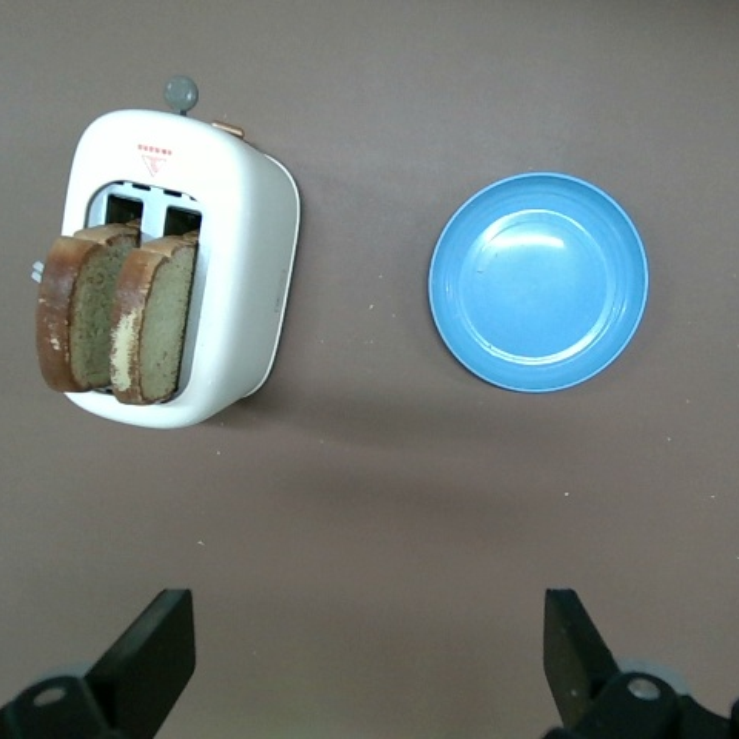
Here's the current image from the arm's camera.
**Question:** What's the remaining forward stroke to the slice at 159,270? (Unit: inches) Round it. Say it as you would aloud.
**Answer:** Eight inches.

**Question:** Is the gripper currently to the right of the slice at 159,270, so that it must move left?
**Answer:** Yes.

